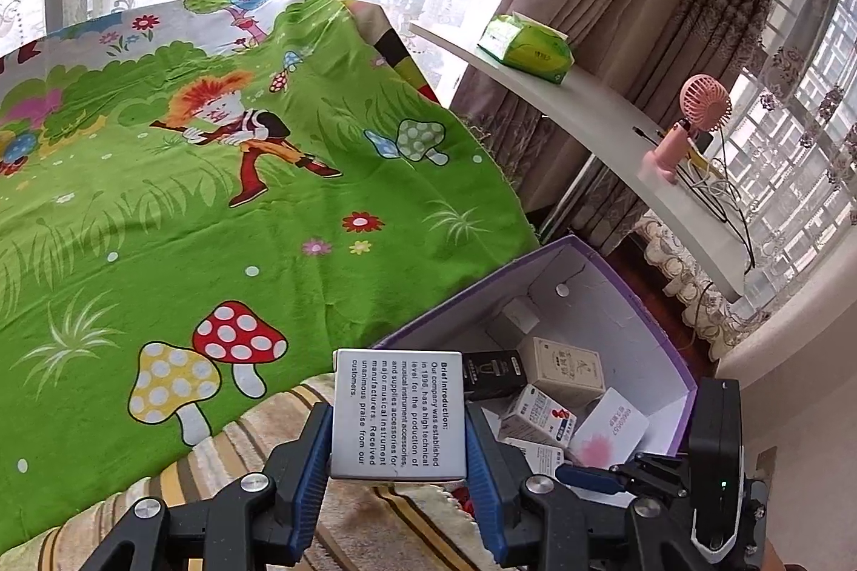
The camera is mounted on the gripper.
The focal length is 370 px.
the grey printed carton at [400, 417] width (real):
3.9 cm
